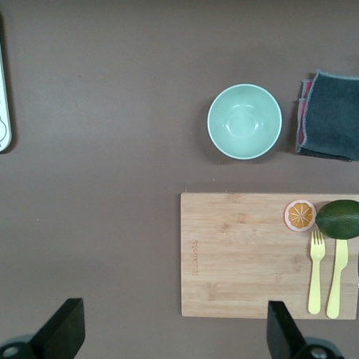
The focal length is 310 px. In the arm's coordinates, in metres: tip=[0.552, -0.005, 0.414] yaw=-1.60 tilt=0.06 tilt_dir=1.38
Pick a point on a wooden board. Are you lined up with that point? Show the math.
Wooden board: pixel (245, 258)
Going straight down, the gripper lands at: (204, 203)
Offset right in the picture ≈ 0.076 m
Offset up in the picture ≈ -0.102 m
Picture right, in the arm's axes = (cos(yaw), sin(yaw)) = (cos(-1.60), sin(-1.60)) = (-0.029, -1.000)
Picture up, in the arm's axes = (-sin(yaw), cos(yaw)) = (1.000, -0.029)
Move = offset right × picture right + offset up × picture up = 0.076 × (-0.029, -1.000) + (-0.102) × (1.000, -0.029) = (-0.104, -0.073) m
Goal = tip + move = (0.552, -0.005) + (-0.104, -0.073) = (0.448, -0.078) m
Length of the move = √((-0.104)² + (-0.073)²) = 0.127 m
Lined up (within 0.02 m)? 0.127 ≥ 0.02, so no
